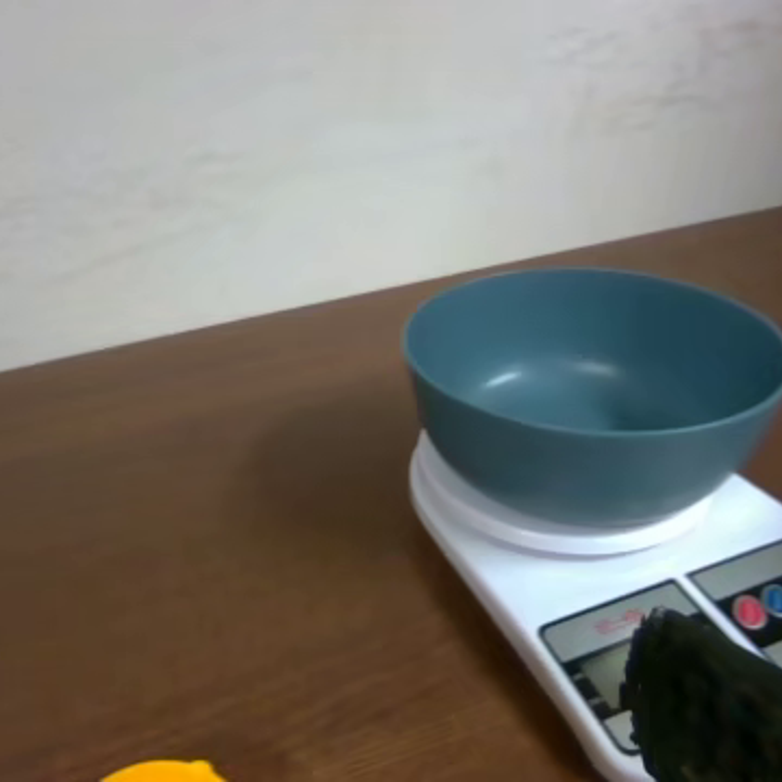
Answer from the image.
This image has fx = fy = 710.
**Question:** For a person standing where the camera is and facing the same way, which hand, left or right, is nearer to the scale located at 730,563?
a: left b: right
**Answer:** b: right

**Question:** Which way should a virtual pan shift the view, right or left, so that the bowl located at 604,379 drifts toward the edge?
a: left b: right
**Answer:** a: left

